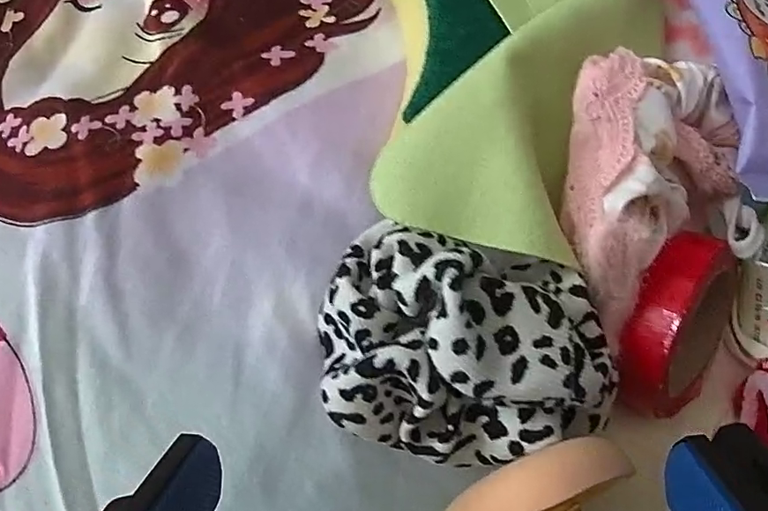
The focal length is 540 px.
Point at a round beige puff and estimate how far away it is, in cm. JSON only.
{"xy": [538, 490], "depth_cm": 10.7}
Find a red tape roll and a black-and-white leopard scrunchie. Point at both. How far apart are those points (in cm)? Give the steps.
Red tape roll: at (670, 339), depth ≈ 13.4 cm
Black-and-white leopard scrunchie: at (459, 355), depth ≈ 10.8 cm
Difference in the image plane ≈ 5.7 cm
Depth difference = 13.4 − 10.8 = 2.6 cm
Total distance = √(difference in the image plane² + depth difference²) = √(5.7² + 2.6²) = 6.3 cm
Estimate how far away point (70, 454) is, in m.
0.12
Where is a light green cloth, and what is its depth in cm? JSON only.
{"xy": [474, 167], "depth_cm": 12.5}
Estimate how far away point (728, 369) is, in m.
0.18
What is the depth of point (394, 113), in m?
0.17
